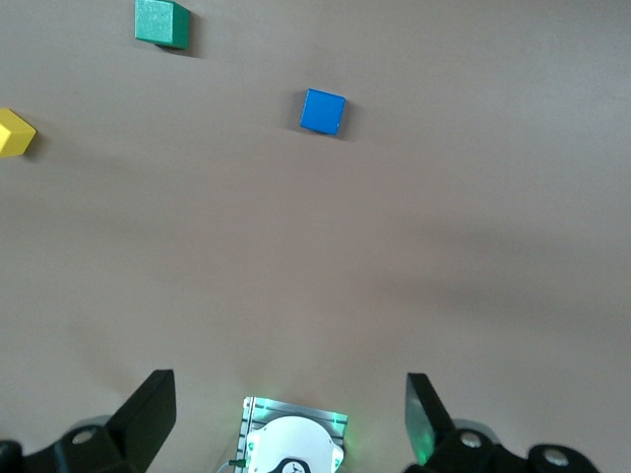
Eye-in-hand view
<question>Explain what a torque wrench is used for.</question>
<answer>A torque wrench is used to tighten a bolt or nut to a specific torque.</answer>
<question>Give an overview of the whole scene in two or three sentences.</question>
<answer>A plain grayish-beige surface holds a green block and a blue block near the top, with a yellow block partly cut off at the left edge. Two black gripper fingers come in from the bottom corners, spread apart. Between them at the bottom edge is a rounded white object with a shiny metallic part that has a greenish glow.</answer>
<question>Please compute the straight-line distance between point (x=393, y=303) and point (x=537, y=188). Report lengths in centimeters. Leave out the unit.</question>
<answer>28.1</answer>
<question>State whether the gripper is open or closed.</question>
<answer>The gripper is open.</answer>
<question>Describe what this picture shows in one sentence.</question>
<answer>A gripper's two black fingers reach in over a plain grayish-beige surface with a few small colored blocks and a white and metallic device on it.</answer>
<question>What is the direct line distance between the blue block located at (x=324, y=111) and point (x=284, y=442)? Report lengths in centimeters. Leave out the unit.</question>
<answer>55.2</answer>
